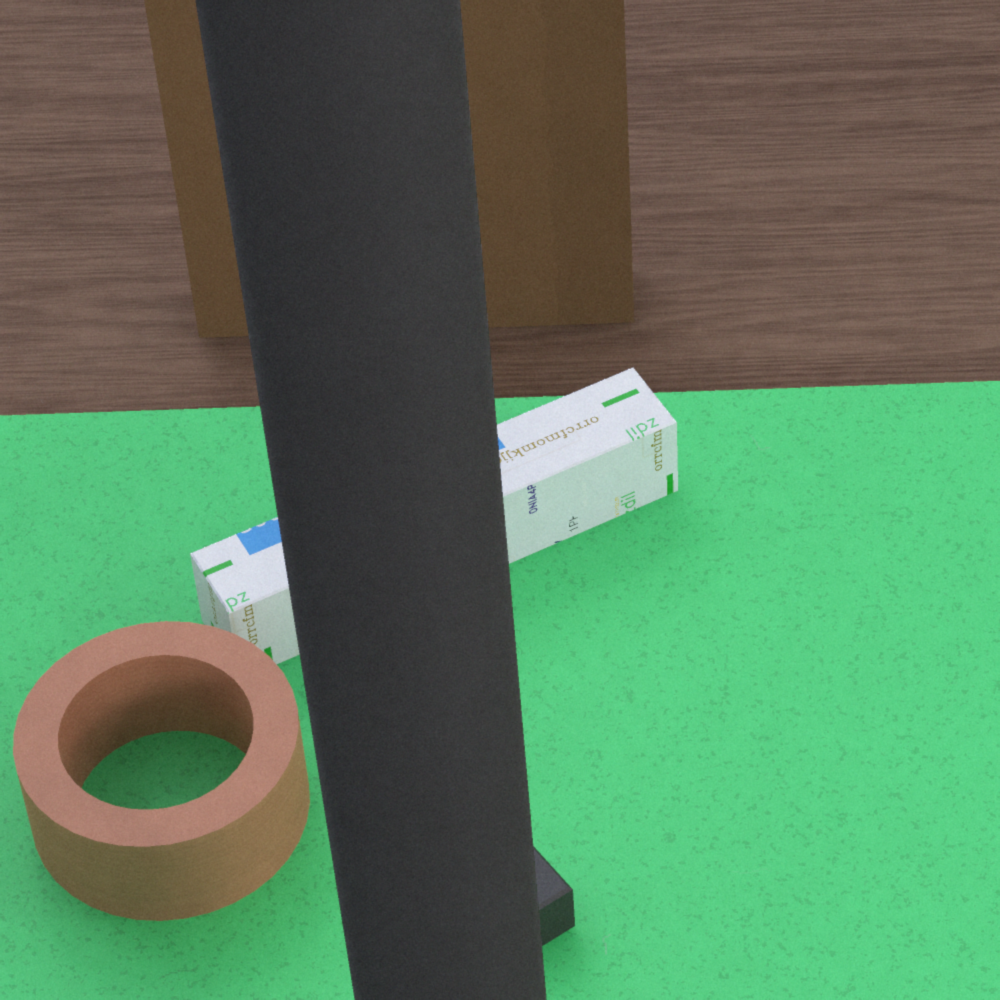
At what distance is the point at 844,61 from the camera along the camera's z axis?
3052mm

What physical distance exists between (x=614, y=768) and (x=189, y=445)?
0.844ft

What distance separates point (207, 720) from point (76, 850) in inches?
3.81

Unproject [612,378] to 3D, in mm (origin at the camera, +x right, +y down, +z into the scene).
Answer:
(47, -51, 1479)

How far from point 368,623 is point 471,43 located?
1813 millimetres

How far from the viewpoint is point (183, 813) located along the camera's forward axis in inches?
52.42

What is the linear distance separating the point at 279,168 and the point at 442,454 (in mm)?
98

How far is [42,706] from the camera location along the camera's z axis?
53.94 inches

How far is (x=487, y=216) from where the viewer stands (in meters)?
2.759

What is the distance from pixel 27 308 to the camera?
114.11 inches

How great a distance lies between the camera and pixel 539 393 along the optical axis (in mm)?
2804

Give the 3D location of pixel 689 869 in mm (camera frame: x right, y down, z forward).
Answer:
(73, 143, 1361)

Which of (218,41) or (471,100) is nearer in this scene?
(218,41)

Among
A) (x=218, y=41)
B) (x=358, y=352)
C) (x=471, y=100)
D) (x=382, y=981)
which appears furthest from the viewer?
(x=471, y=100)

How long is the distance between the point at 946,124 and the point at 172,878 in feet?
5.871

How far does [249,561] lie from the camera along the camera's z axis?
1.421 meters

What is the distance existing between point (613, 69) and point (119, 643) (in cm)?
133.5

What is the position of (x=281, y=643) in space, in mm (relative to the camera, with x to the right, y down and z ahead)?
(-89, 58, 1432)

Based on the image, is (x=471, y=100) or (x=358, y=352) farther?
(x=471, y=100)

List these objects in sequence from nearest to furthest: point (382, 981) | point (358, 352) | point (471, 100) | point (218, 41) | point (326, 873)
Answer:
point (218, 41), point (358, 352), point (382, 981), point (326, 873), point (471, 100)

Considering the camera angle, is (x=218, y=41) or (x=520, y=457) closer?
(x=218, y=41)

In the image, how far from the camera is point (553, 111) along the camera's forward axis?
2.678m

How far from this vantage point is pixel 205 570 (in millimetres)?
1419
